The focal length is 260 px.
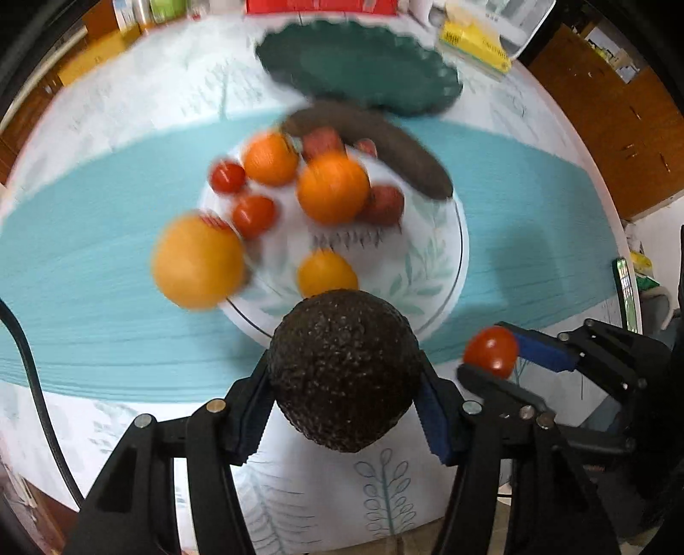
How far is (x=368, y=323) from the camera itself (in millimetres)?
91

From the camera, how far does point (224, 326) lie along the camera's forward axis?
0.151 m

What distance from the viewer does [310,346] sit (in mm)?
88

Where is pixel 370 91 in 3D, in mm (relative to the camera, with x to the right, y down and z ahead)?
(30, -200, 209)

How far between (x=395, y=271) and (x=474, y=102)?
282 mm

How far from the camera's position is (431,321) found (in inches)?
6.81

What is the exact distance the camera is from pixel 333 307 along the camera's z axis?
0.315 ft

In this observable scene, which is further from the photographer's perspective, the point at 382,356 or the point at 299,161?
the point at 299,161

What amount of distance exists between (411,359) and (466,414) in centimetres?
3.0

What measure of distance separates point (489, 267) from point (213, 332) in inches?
8.31

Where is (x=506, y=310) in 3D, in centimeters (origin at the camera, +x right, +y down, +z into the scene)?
(13.8, 1.8, 18.7)

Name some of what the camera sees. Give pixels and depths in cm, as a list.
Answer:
- avocado (344, 369): 8.4 cm

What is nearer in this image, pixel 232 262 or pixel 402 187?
pixel 232 262

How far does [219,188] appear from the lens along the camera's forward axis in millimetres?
152

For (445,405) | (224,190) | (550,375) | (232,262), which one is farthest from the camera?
(550,375)

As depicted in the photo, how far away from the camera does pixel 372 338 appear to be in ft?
0.290

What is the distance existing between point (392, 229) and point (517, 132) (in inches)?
10.98

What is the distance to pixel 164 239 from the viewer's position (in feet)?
0.369
